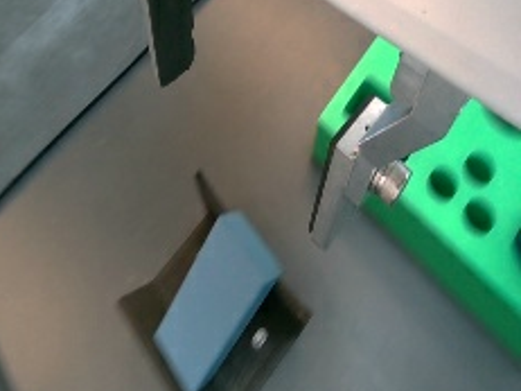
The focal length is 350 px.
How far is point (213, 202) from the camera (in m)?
0.29
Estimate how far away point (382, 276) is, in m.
0.32
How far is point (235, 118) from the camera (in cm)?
37.9
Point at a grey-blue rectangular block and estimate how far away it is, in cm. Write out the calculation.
Location: (235, 270)
Endpoints: (184, 285), (244, 325)
Apparent size = √((244 − 184)² + (325 − 285)²) = 72 px
True size ≈ 5.2 cm
Depth = focal length × true size / apparent size = 350 × 5.2 / 72 = 25.3 cm
